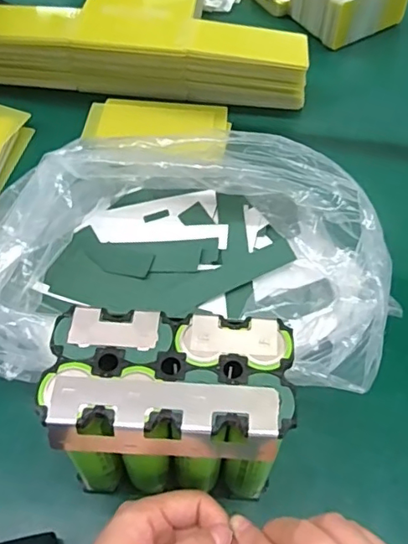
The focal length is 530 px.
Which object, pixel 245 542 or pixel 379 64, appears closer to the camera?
pixel 245 542

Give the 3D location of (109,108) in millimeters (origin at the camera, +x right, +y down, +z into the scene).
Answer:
(-107, -188, 602)

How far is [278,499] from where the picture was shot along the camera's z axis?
39.0 centimetres

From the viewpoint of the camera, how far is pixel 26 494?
387 millimetres

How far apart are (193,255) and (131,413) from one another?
212 mm

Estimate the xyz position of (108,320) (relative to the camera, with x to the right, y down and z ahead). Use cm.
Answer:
(-5.5, 2.7, 31.2)

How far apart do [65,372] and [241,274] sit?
0.664ft

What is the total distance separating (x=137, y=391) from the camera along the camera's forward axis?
0.287 metres

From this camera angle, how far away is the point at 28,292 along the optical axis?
44.4cm

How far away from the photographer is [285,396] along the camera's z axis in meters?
0.286

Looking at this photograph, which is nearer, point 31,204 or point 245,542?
point 245,542

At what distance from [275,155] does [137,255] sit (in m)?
0.157

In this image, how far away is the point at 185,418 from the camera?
27.9 centimetres

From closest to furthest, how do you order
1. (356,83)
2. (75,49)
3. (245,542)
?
(245,542), (75,49), (356,83)

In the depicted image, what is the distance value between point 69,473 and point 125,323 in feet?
0.491

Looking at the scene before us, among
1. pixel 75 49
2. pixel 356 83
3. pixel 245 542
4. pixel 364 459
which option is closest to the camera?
pixel 245 542

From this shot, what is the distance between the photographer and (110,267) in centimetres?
47.8

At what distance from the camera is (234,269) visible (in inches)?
18.09

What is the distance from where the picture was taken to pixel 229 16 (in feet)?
2.481

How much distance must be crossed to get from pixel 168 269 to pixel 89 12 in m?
0.368

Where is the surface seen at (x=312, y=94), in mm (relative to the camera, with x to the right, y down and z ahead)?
(142, -230, 664)

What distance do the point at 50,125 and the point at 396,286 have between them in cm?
42.9
